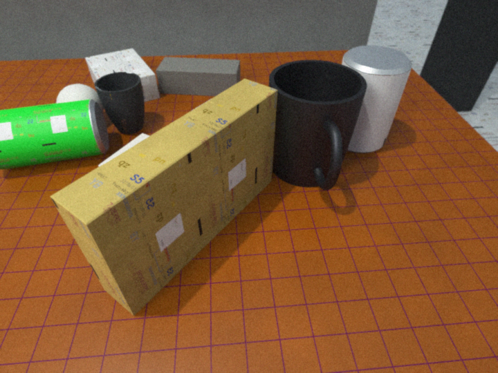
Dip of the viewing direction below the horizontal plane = 44°
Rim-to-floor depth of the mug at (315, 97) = 11 cm
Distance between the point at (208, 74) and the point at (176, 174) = 31 cm
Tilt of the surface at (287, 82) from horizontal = 89°
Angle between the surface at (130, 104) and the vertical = 4°
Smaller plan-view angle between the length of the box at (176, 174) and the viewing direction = 36°
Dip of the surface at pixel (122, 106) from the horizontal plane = 86°
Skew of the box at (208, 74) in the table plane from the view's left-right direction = 5°
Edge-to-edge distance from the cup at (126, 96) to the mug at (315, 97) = 17 cm
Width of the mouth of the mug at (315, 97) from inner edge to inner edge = 9 cm
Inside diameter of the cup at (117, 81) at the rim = 5 cm
